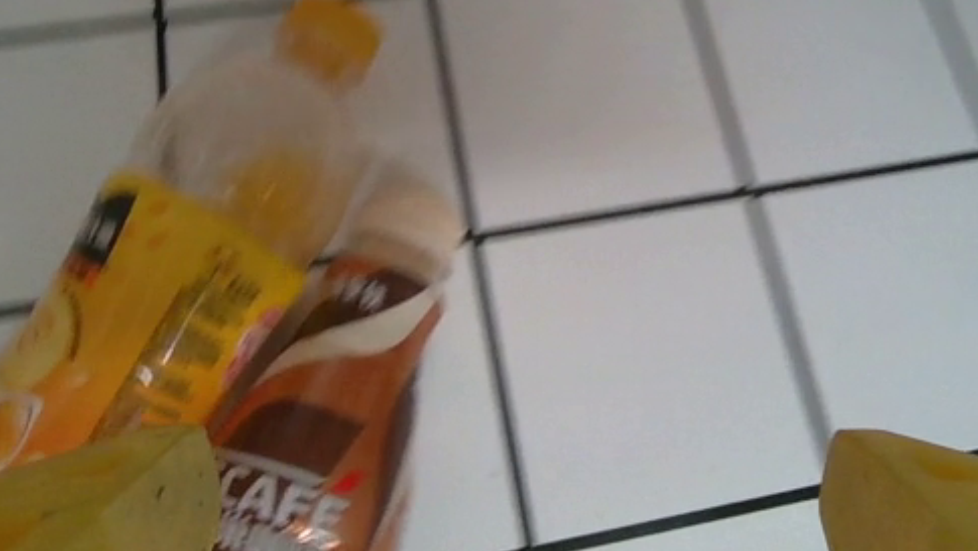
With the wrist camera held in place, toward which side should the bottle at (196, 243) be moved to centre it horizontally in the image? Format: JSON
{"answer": "right"}
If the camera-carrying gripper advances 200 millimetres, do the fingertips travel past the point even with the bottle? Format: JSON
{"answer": true}
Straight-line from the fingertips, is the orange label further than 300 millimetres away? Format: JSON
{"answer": false}
